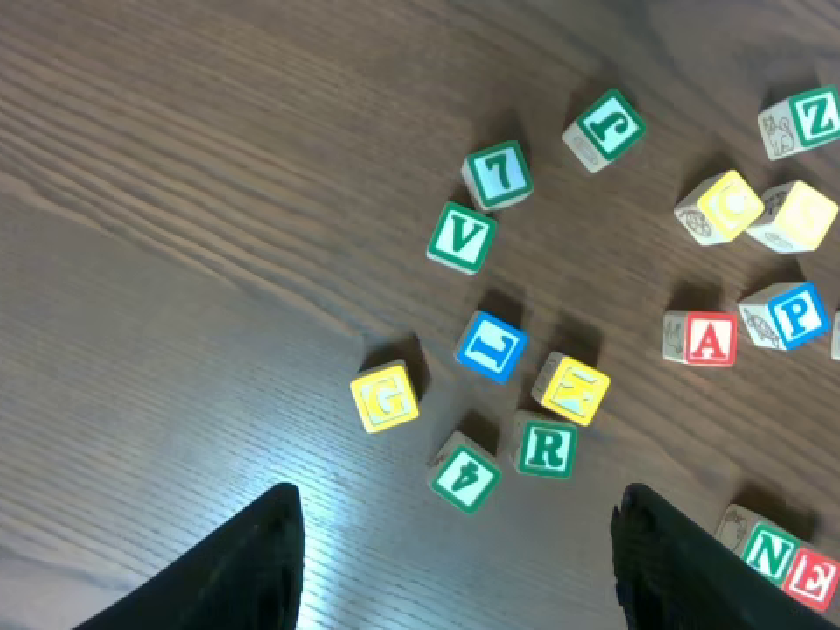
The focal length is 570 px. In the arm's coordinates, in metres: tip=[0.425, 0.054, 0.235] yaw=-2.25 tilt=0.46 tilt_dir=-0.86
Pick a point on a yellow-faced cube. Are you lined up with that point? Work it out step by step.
Yellow-faced cube: pixel (382, 387)
Spot straight below the gripper: (414, 371)
Error right in the image: about -0.018 m
Error up in the image: about -0.005 m
Image right, in the arm's axes = (cos(yaw), sin(yaw)) = (cos(-2.25), sin(-2.25)) = (-0.628, -0.778)
Image up, in the arm's axes = (-sin(yaw), cos(yaw)) = (0.778, -0.628)
Move = error right * image right + error up * image up = -0.018 * (-0.628, -0.778) + (-0.005) * (0.778, -0.628) = (0.007, 0.017) m
Goal = tip + move = (0.425, 0.054) + (0.007, 0.017) = (0.432, 0.071) m
Length of the move = sqrt(0.007^2 + 0.017^2) = 0.018 m
Lined up (within 0.02 m)? 0.018 < 0.02, so yes
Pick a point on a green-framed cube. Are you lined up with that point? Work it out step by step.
Green-framed cube: pixel (494, 168)
Spot straight below the gripper: (414, 371)
Error right in the image: about 0.041 m
Error up in the image: about 0.113 m
Image right, in the arm's axes = (cos(yaw), sin(yaw)) = (cos(-2.25), sin(-2.25)) = (-0.628, -0.778)
Image up, in the arm's axes = (-sin(yaw), cos(yaw)) = (0.778, -0.628)
Move = error right * image right + error up * image up = 0.041 * (-0.628, -0.778) + 0.113 * (0.778, -0.628) = (0.062, -0.103) m
Goal = tip + move = (0.425, 0.054) + (0.062, -0.103) = (0.487, -0.049) m
Length of the move = sqrt(0.062^2 + (-0.103)^2) = 0.120 m
Lined up (within 0.02 m)? 0.120 >= 0.02, so no
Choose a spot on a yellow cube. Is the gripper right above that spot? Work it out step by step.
Yellow cube: pixel (790, 228)
Spot straight below the gripper: (414, 371)
Error right in the image: about 0.209 m
Error up in the image: about 0.084 m
Image right, in the arm's axes = (cos(yaw), sin(yaw)) = (cos(-2.25), sin(-2.25)) = (-0.628, -0.778)
Image up, in the arm's axes = (-sin(yaw), cos(yaw)) = (0.778, -0.628)
Move = error right * image right + error up * image up = 0.209 * (-0.628, -0.778) + 0.084 * (0.778, -0.628) = (-0.066, -0.215) m
Goal = tip + move = (0.425, 0.054) + (-0.066, -0.215) = (0.359, -0.161) m
Length of the move = sqrt((-0.066)^2 + (-0.215)^2) = 0.225 m
Lined up (within 0.02 m)? 0.225 >= 0.02, so no
